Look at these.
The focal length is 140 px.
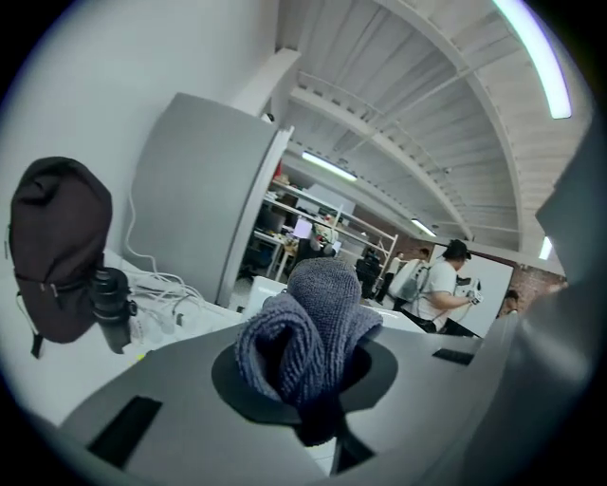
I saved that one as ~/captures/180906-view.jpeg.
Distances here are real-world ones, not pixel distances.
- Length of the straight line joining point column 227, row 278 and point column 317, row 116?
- Best guess: 2.66 m.
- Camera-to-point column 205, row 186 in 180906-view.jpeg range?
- Roughly 0.46 m from the viewpoint.
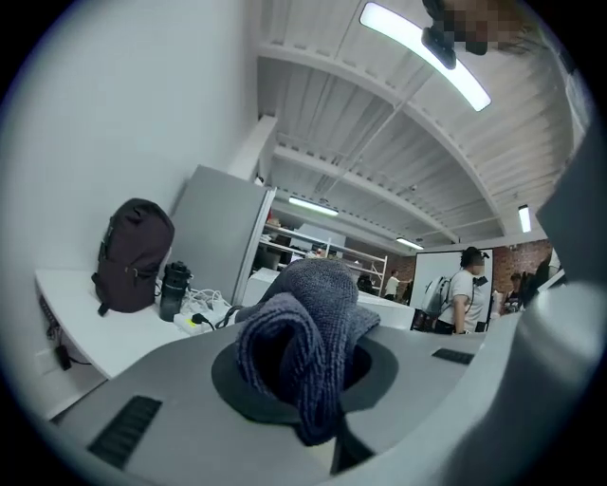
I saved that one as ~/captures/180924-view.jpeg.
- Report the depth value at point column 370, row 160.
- Looks like 2.05 m.
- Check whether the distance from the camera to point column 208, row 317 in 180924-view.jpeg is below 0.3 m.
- Nope.
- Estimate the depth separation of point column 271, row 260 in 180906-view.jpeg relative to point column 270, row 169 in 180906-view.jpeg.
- It's 1.74 m deeper.
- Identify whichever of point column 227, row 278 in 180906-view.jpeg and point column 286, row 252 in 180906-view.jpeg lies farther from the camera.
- Point column 286, row 252 in 180906-view.jpeg is the farther one.
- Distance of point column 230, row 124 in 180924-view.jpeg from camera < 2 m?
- Yep.
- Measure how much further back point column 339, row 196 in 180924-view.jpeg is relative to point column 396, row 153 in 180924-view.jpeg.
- Looks like 1.74 m.
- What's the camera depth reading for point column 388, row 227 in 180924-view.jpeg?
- 4.28 m.
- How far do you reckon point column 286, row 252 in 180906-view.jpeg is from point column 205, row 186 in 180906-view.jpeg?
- The distance is about 1.81 m.
